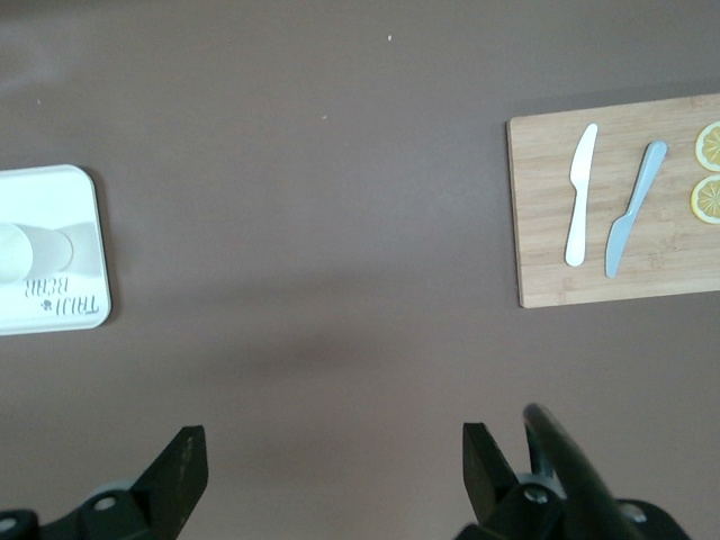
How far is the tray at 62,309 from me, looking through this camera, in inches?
23.5 in
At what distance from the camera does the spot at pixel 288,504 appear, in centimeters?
61.3 cm
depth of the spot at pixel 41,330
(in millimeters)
606 mm
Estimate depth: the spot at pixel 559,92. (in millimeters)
533 mm
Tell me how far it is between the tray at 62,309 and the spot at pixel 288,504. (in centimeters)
41.7 cm
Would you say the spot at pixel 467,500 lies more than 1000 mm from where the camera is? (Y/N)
N
